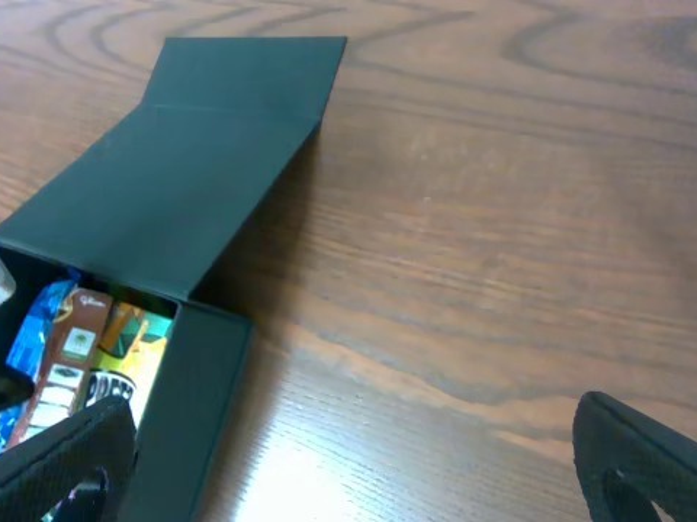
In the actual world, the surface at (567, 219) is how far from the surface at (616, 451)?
23.7 cm
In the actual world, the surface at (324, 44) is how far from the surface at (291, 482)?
34.0 cm
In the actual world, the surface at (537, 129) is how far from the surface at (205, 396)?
28.1 cm
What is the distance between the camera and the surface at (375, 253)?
33.0 cm
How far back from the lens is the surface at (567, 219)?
29.2 cm
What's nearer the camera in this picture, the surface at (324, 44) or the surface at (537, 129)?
the surface at (537, 129)
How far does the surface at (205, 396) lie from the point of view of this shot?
30.6 cm
